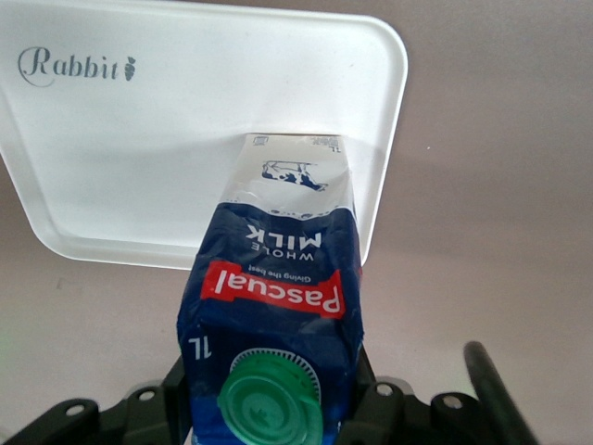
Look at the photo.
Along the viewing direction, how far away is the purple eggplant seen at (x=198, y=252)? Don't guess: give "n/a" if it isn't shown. n/a
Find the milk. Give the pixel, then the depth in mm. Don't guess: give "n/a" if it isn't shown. (x=273, y=307), 110 mm
